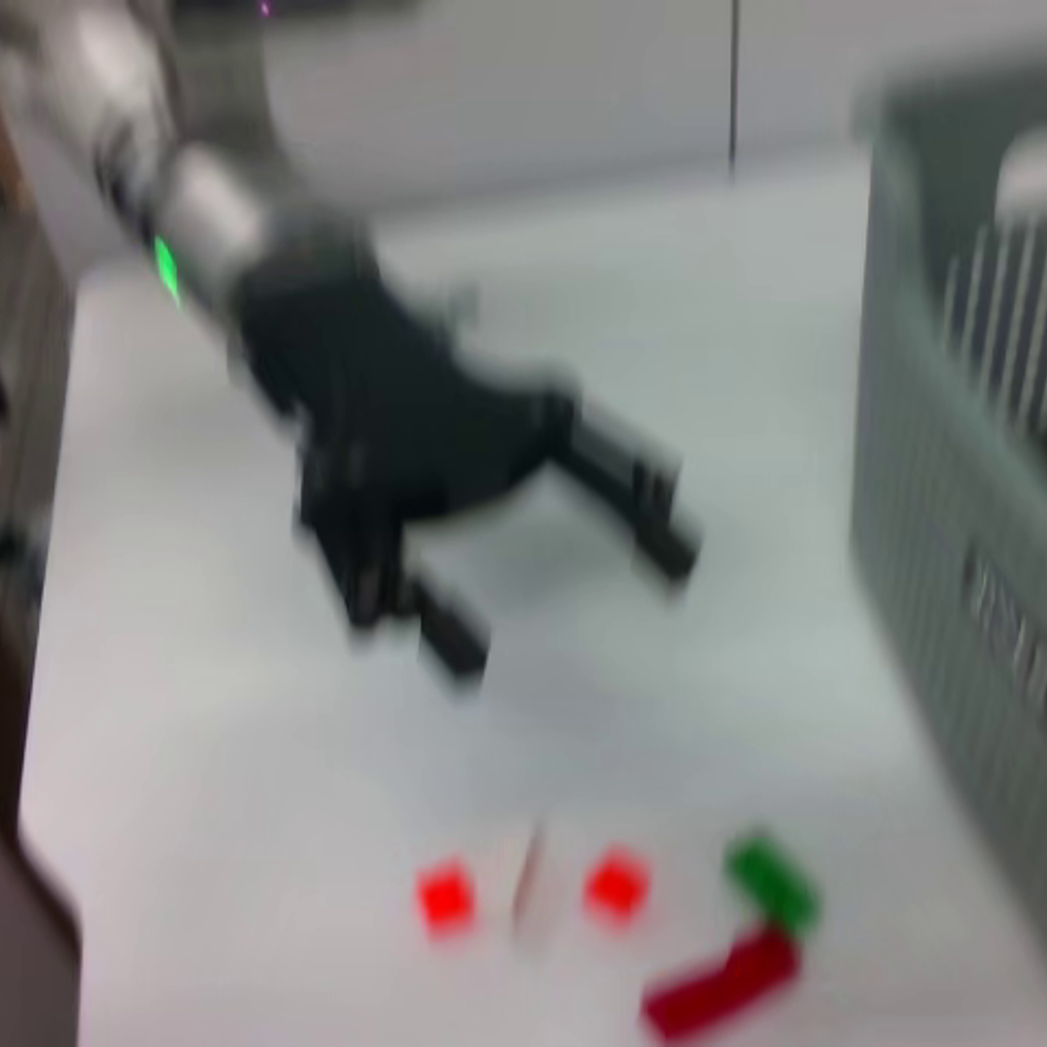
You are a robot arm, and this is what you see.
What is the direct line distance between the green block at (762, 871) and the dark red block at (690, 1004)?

It's about 48 millimetres.

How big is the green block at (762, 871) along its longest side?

About 36 millimetres, I think.

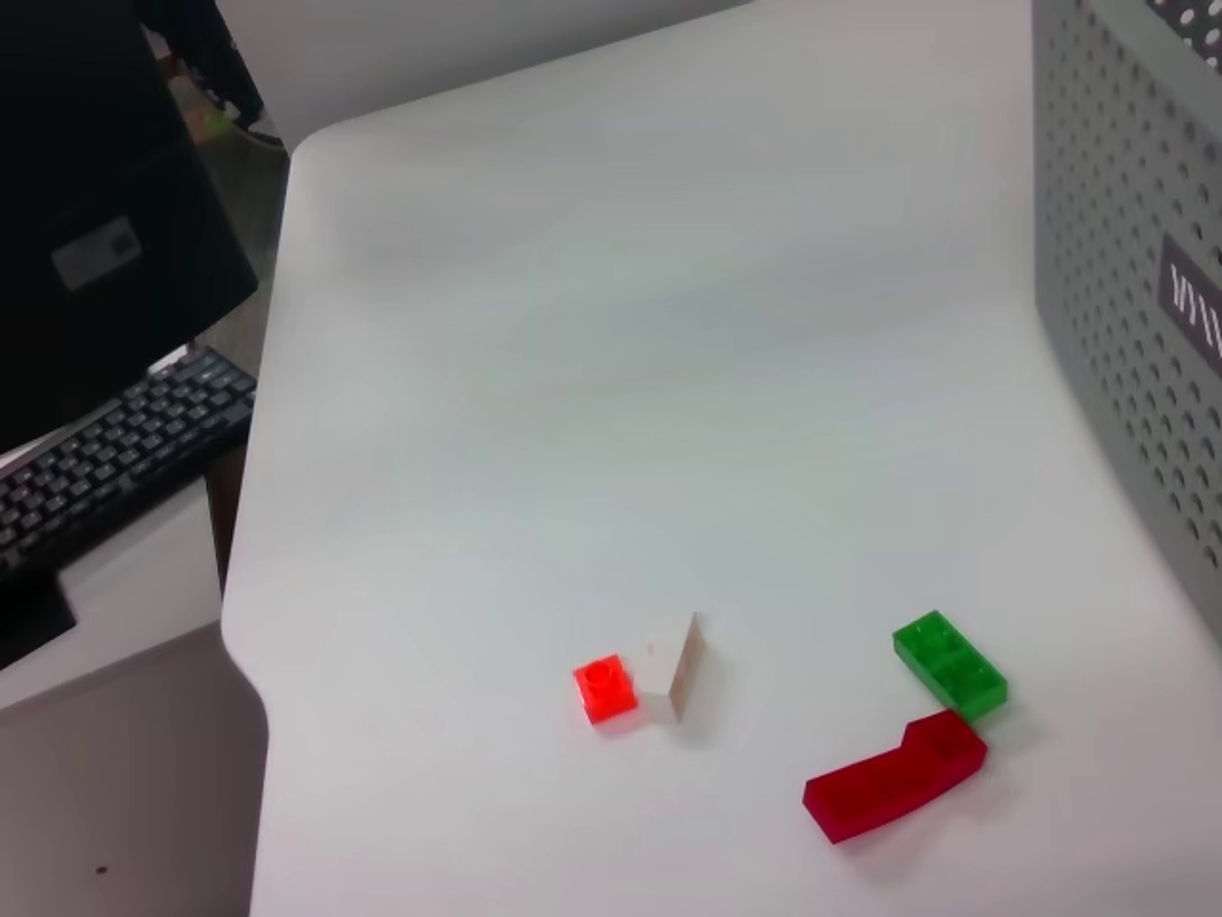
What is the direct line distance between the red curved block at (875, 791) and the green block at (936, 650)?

It's about 46 millimetres.

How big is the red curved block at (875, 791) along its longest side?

About 48 millimetres, I think.

